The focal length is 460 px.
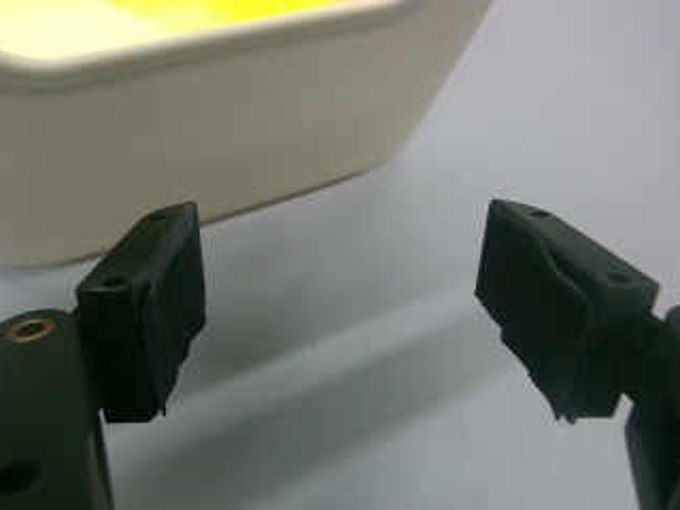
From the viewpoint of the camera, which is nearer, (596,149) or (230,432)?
(230,432)

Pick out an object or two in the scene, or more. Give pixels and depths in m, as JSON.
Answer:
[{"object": "tub", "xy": [158, 128], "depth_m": 0.102}]

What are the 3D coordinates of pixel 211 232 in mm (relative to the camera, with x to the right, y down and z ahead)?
(-46, -8, 162)

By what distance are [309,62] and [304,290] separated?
0.261ft

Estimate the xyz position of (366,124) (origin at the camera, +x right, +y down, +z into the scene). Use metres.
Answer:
(0.008, -0.041, 0.145)

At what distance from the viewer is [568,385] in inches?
3.14

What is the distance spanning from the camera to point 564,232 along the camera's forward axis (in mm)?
90

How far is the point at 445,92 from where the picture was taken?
0.705ft

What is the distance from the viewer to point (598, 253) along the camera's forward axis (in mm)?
83

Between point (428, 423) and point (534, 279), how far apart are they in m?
0.080

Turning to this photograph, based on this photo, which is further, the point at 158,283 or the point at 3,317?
the point at 3,317

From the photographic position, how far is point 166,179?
124 mm

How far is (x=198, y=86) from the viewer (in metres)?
0.095

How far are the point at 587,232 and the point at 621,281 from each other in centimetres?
13.4

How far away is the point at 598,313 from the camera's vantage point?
7.5cm

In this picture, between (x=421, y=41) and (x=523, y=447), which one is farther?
(x=523, y=447)

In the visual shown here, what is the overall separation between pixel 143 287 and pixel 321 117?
75 millimetres

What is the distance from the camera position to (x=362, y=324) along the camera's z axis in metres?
0.160
